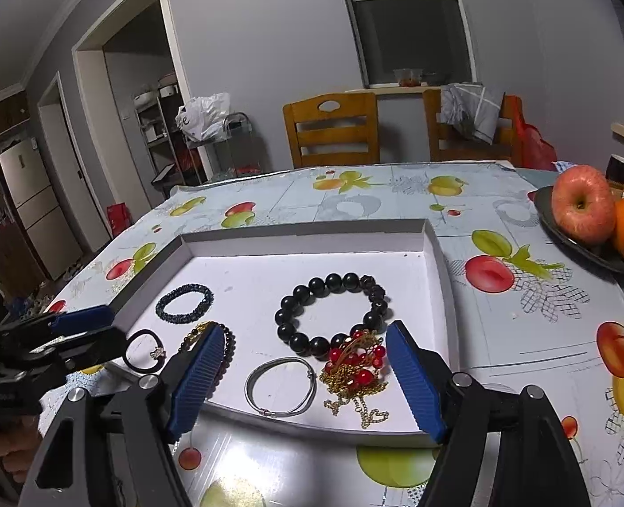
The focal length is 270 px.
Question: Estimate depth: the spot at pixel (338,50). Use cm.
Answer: about 95.4cm

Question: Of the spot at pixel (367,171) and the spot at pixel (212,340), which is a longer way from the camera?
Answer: the spot at pixel (367,171)

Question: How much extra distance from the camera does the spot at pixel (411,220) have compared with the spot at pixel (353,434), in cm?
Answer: about 14.0cm

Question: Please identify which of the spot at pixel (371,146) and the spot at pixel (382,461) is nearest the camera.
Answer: the spot at pixel (382,461)

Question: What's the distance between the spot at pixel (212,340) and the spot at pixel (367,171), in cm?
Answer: about 45.7cm

